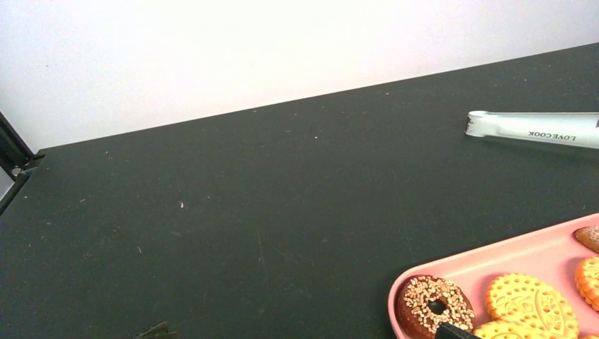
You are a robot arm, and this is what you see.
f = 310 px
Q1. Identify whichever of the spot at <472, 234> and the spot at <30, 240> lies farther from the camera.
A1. The spot at <30, 240>.

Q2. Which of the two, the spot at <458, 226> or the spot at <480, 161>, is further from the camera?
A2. The spot at <480, 161>.

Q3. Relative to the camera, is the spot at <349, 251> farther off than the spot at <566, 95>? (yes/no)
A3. No.

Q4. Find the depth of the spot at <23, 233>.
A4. 11.6 inches.

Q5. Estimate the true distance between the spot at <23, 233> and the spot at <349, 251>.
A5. 12.3 inches.

